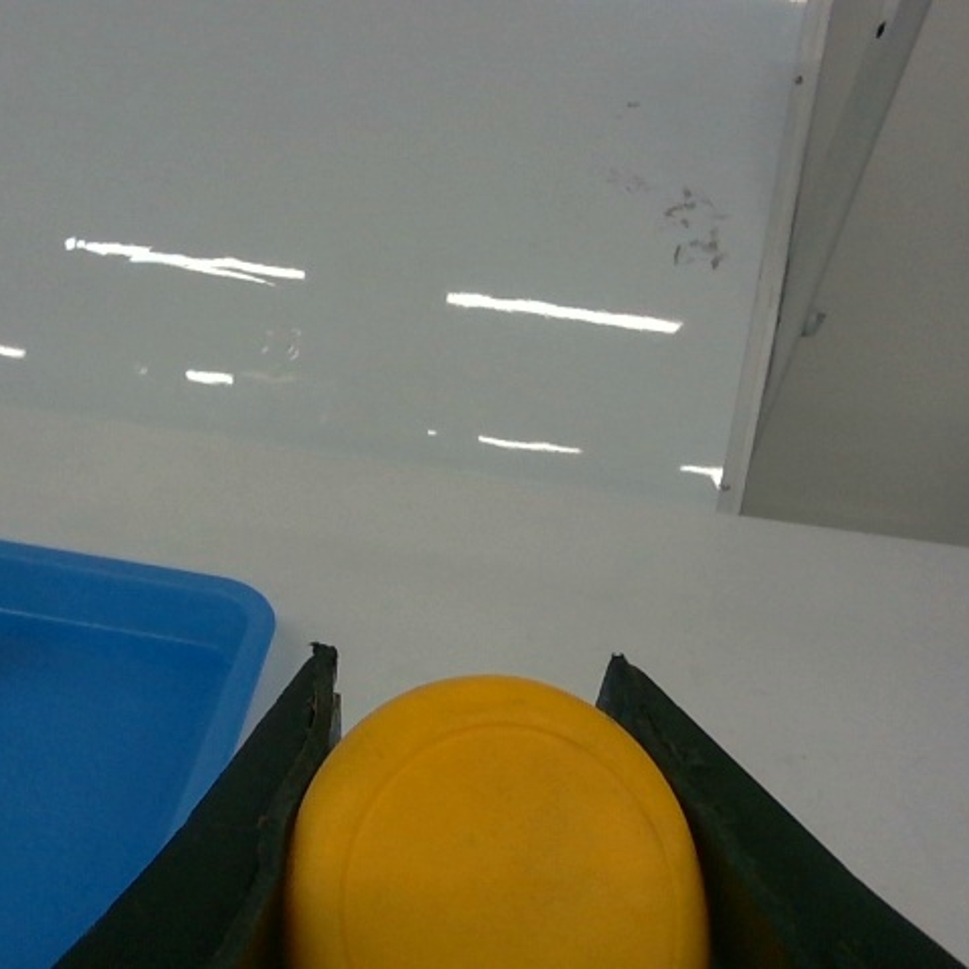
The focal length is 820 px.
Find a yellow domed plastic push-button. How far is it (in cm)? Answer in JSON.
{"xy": [487, 826], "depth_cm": 7.1}
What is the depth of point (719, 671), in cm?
47.1
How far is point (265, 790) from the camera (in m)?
0.073
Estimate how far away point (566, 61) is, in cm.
60.6
